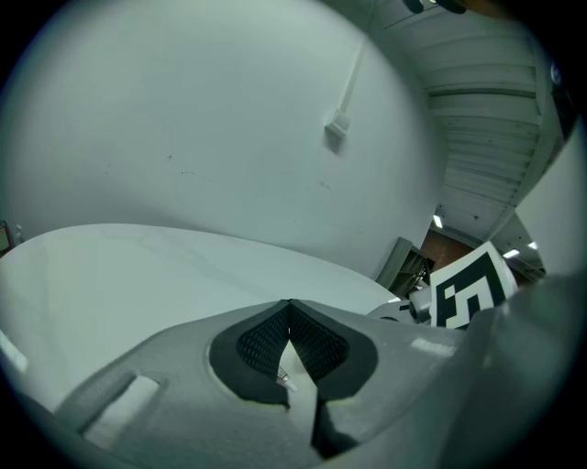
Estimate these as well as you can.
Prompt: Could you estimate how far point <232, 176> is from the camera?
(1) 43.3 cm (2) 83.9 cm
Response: (1)

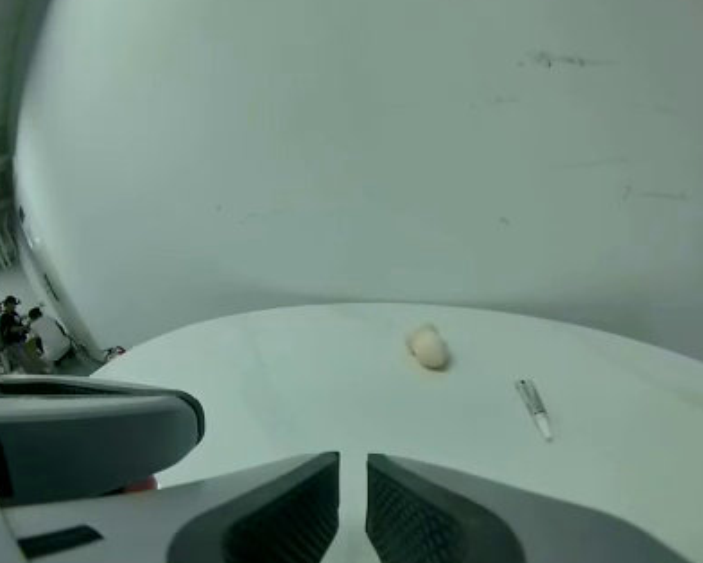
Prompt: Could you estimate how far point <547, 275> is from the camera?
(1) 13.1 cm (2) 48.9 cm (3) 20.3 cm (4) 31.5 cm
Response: (4)

